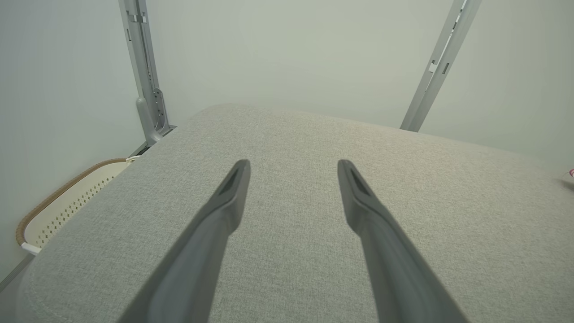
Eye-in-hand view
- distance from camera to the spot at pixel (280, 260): 22.1 centimeters
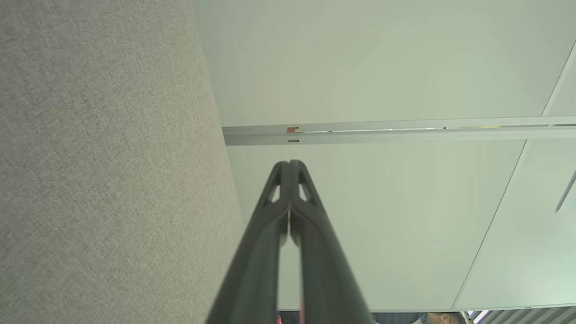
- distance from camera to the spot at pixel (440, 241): 98.1 centimeters
